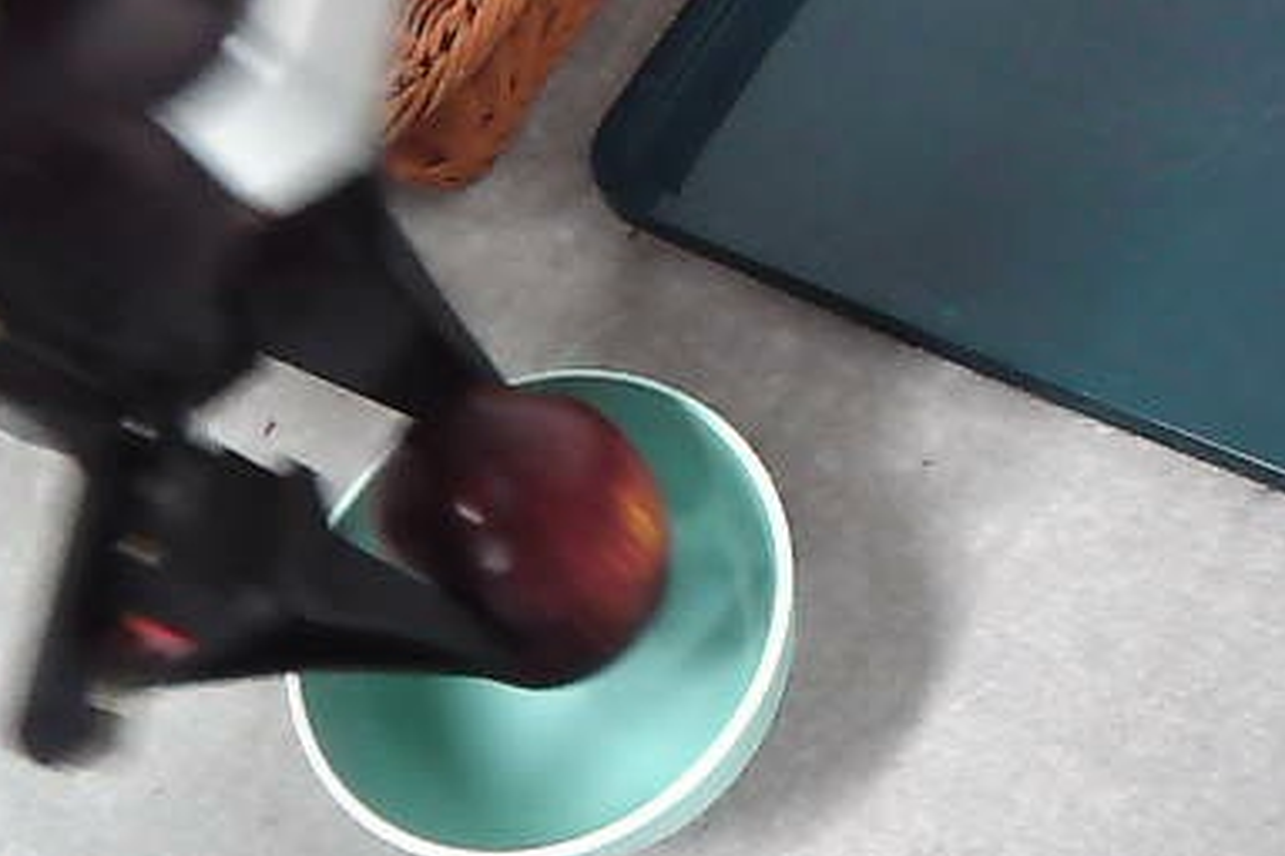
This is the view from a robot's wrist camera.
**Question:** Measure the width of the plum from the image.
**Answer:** Around 5.8 cm.

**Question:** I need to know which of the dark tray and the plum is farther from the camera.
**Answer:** The dark tray.

